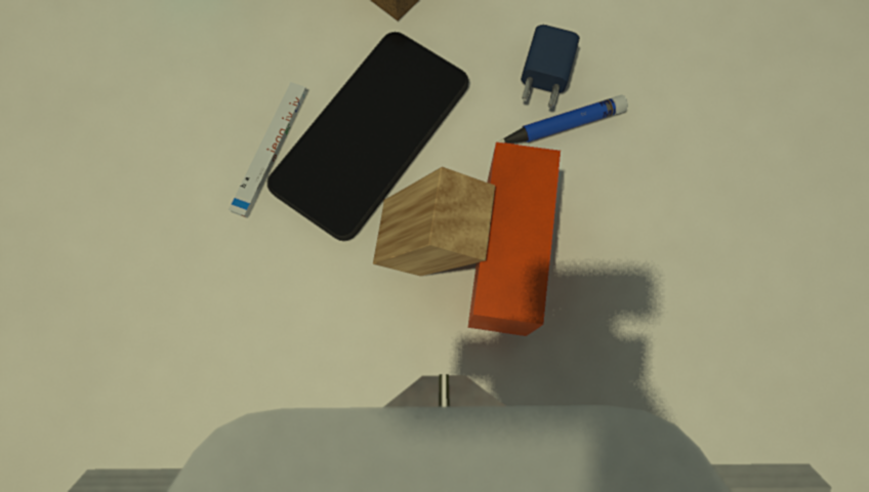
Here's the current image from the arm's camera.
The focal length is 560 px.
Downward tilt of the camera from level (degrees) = 75
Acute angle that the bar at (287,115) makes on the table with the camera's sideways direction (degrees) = 70
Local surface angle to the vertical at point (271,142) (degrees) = 89
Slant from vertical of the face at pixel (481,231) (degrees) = 61
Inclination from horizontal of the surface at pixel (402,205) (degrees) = 61
